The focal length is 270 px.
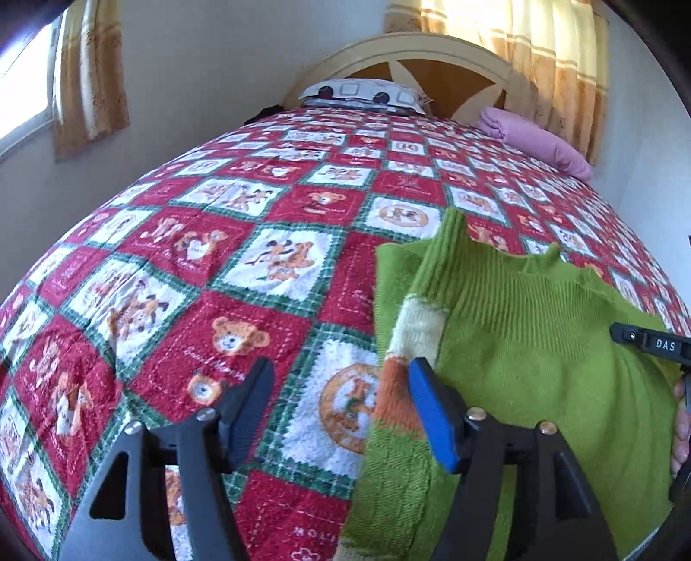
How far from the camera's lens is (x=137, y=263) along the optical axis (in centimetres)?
19.7

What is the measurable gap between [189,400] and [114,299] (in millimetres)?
127

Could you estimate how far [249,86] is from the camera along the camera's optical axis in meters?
1.277

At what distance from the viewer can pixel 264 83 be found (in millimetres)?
1255

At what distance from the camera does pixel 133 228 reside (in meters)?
0.240

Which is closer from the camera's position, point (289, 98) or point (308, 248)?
point (308, 248)

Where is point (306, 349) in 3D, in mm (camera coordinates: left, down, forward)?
(18, 32, 149)

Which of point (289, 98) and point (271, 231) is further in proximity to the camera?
point (289, 98)

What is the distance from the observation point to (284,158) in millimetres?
399

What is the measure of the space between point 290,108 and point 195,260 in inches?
62.84

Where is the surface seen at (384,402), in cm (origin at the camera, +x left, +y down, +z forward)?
(-2.1, 4.8, 10.9)

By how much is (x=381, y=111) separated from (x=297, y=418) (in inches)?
48.79

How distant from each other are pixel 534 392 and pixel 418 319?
0.271ft

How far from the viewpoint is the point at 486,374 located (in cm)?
12.0

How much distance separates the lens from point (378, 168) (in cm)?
36.5

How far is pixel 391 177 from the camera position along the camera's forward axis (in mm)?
335

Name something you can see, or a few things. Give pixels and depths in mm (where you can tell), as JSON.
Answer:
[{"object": "sweater", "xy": [540, 354], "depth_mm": 130}, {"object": "sleeve", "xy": [415, 328], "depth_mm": 130}, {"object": "headboard", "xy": [415, 56]}]
